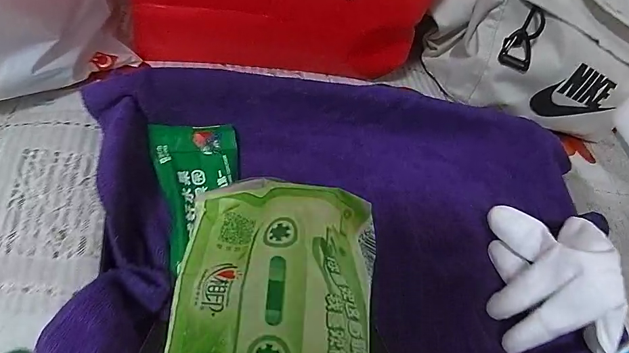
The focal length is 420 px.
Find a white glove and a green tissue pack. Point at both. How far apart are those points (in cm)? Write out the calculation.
White glove: at (555, 279), depth ≈ 18.8 cm
Green tissue pack: at (271, 313), depth ≈ 10.0 cm
Gap in the image plane ≈ 16.0 cm
Depth gap = 18.8 - 10.0 = 8.8 cm
Straight-line distance = √(gap in the image plane² + depth gap²) = √(16.0² + 8.8²) = 18.3 cm
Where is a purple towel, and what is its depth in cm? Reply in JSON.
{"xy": [406, 191], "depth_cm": 27.5}
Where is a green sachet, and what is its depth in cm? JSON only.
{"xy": [196, 171], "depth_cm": 24.5}
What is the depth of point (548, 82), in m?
0.309
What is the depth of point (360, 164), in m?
0.280
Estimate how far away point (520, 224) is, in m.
0.226
